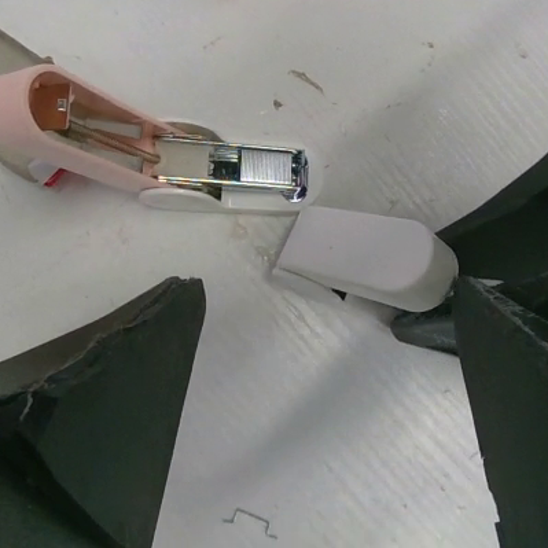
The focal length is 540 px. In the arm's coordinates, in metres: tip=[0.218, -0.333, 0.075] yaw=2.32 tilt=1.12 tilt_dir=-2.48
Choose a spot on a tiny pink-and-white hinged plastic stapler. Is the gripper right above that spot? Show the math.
Tiny pink-and-white hinged plastic stapler: pixel (44, 114)
Where the gripper would land: (299, 306)
Error right in the image ≈ -0.077 m
Error up in the image ≈ 0.043 m
Image right, in the arm's axes = (cos(yaw), sin(yaw)) = (cos(2.32), sin(2.32)) = (-0.681, 0.732)
Image up, in the arm's axes = (-sin(yaw), cos(yaw)) = (-0.732, -0.681)
Move = error right × image right + error up × image up = -0.077 × (-0.681, 0.732) + 0.043 × (-0.732, -0.681) = (0.021, -0.086) m
Target = tip + move = (0.218, -0.333) + (0.021, -0.086) = (0.239, -0.419) m
Length of the move = √(0.021² + (-0.086)²) = 0.089 m
Lined up (within 0.02 m)? 0.089 ≥ 0.02, so no
